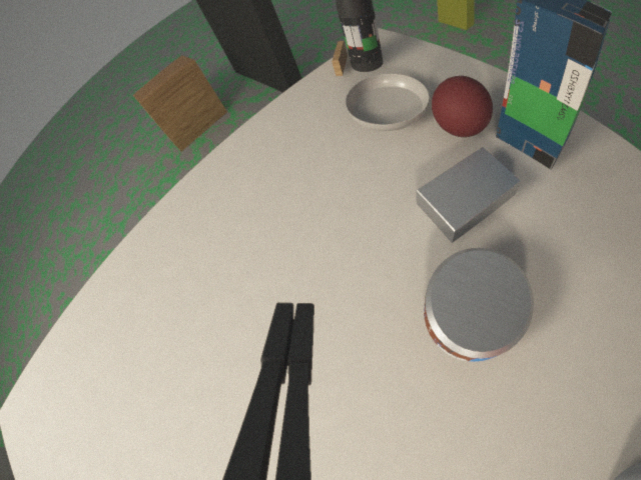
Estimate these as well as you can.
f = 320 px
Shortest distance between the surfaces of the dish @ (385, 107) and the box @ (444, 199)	3.1 inches
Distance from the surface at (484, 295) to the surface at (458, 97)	7.3 inches
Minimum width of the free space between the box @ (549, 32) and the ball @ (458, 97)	0.3 inches
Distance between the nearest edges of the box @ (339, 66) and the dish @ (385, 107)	2.1 inches
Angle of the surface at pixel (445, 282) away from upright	90 deg
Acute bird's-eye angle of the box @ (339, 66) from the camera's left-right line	79 deg
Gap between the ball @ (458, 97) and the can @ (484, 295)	5.1 inches
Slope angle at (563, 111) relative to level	90 deg
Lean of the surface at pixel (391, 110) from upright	90 deg
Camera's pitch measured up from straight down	31 deg
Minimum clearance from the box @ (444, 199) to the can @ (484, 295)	0.8 inches
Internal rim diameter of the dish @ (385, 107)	3.9 inches
